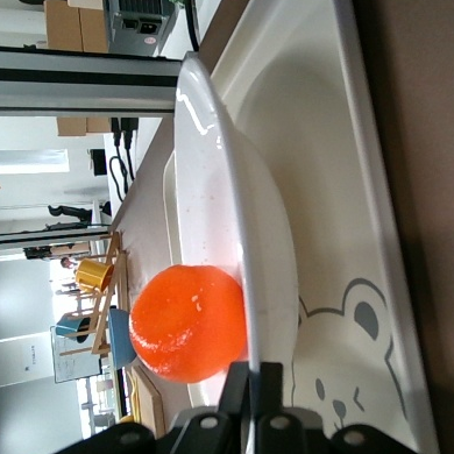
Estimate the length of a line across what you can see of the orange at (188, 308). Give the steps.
True size ≈ 6.8 cm
Edges: (188, 265), (188, 383)
Size in the image = 383 - 265 = 118 px
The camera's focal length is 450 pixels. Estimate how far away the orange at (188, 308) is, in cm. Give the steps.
Distance from the camera = focal length * true size / size in the image = 450 * 6.8 / 118 = 25.9 cm
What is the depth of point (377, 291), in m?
0.17
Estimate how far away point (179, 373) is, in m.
0.25
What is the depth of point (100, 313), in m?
1.13
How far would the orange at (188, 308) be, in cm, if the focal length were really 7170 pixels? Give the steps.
Distance from the camera = focal length * true size / size in the image = 7170 * 6.8 / 118 = 413.2 cm
